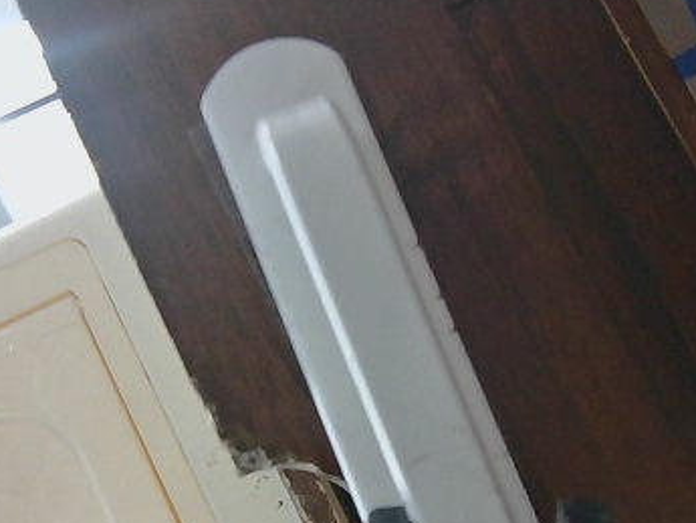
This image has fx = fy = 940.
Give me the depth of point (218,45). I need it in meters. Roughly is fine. 0.20 meters
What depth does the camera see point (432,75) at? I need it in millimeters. 202 millimeters
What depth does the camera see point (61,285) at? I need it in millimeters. 363 millimeters
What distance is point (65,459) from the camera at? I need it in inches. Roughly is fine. 14 inches
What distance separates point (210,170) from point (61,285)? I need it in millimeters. 185 millimeters
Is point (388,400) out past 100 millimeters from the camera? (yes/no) yes
